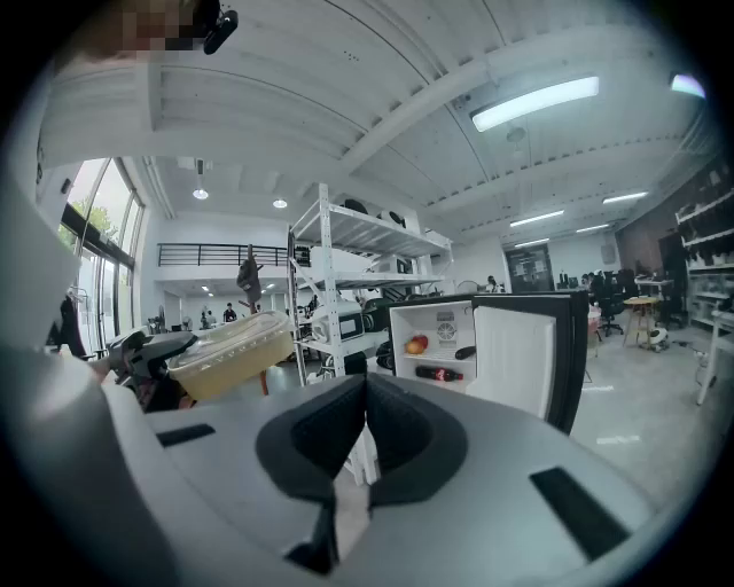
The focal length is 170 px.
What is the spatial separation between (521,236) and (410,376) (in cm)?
604.3

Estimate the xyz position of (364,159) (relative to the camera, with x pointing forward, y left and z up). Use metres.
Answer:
(1.565, 0.023, 1.367)

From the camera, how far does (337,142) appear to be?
4.777ft

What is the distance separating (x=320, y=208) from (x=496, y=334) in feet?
3.30

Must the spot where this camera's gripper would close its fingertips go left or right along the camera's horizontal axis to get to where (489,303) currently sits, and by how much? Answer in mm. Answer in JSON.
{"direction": "right", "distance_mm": 323}

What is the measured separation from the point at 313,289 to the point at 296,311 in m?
0.41

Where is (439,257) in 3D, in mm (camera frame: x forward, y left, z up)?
(5319, -2387, 1065)

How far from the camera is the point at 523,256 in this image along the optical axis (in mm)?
4370

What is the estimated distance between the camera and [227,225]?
4.68 metres

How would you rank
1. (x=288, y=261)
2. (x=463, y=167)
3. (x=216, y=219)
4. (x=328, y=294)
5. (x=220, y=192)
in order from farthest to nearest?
(x=216, y=219), (x=220, y=192), (x=463, y=167), (x=288, y=261), (x=328, y=294)

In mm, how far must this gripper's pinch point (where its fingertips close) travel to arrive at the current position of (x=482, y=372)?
518

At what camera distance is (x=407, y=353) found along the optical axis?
0.80 m

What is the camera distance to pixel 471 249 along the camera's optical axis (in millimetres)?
4934

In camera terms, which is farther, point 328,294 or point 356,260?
point 356,260

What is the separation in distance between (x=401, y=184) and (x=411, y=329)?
2.29 meters

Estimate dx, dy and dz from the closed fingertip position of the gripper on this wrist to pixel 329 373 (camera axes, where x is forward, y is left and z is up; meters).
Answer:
(1.054, 0.256, -0.546)

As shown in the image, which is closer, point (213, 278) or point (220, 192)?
point (220, 192)

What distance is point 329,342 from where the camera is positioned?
1040 mm

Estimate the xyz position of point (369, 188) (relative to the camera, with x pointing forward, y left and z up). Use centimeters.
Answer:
(207.4, -4.6, 133.0)

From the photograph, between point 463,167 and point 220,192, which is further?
point 220,192

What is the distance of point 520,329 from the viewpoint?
0.27 m

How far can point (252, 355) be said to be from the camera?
6.52 inches

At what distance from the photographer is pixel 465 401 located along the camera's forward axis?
6.6cm

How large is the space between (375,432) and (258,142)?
203.7cm

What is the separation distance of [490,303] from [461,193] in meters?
3.02

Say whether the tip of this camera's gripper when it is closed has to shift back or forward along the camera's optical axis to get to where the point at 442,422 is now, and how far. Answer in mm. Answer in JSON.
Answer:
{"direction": "back", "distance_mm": 52}

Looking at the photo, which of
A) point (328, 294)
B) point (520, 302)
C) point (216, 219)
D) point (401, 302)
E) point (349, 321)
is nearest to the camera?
point (520, 302)
